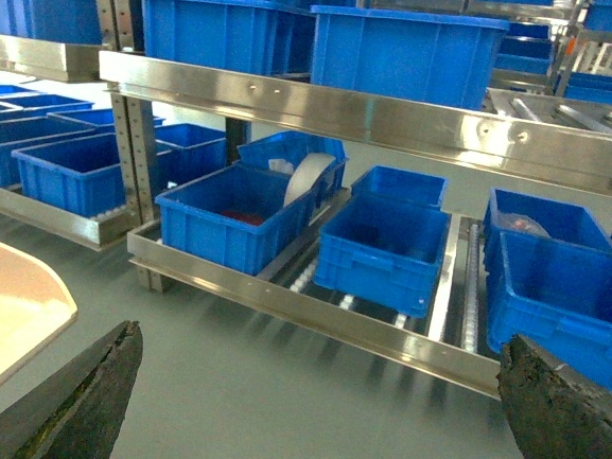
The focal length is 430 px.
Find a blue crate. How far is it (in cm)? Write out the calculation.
Location: (453, 50)
Edges: (315, 46), (492, 65)
Size in pixels = sqrt((492 - 315)**2 + (65 - 46)**2) = 178 px
Actual size ~ 32.9 cm
Distance = focal length * actual size / size in pixels = 430 * 32.9 / 178 = 79.5 cm
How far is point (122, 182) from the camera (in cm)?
154.1
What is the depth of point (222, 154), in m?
2.04
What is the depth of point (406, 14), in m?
0.74
